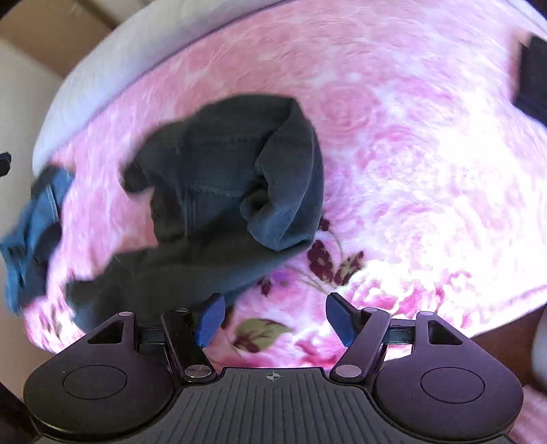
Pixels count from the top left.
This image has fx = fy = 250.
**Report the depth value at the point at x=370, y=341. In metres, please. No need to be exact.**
Depth: 0.07 metres.

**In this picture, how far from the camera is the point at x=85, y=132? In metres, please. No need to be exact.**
The point at x=85, y=132 sits about 0.41 metres away.

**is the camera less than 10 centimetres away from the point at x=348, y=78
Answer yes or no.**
no

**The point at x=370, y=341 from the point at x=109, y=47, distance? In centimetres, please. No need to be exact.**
They're about 69 centimetres apart.

